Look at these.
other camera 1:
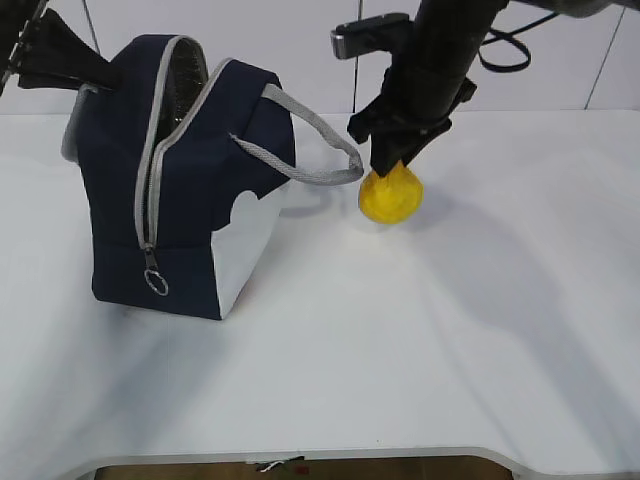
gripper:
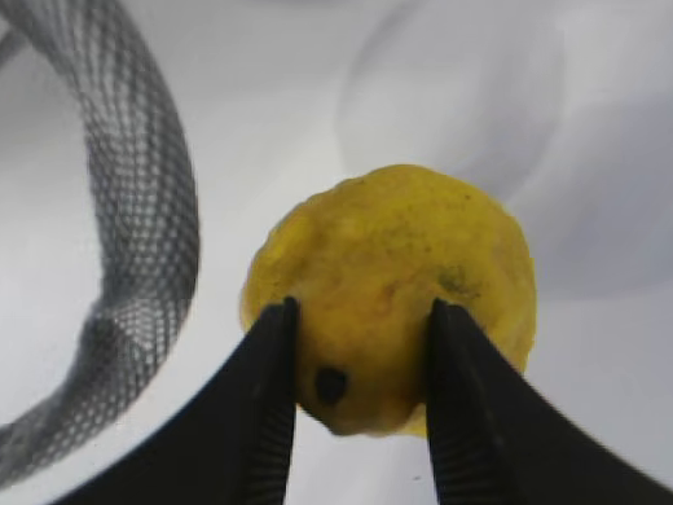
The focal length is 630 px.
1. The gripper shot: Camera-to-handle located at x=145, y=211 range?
4.5 inches
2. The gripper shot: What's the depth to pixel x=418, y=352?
4.6 inches
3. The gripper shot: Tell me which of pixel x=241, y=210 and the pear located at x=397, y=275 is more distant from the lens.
Pixel x=241, y=210
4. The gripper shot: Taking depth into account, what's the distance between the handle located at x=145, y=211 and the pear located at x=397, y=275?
1.9 inches
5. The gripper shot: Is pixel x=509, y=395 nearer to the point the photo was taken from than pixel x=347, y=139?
Yes
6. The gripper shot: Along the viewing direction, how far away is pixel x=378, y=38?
9.3 inches
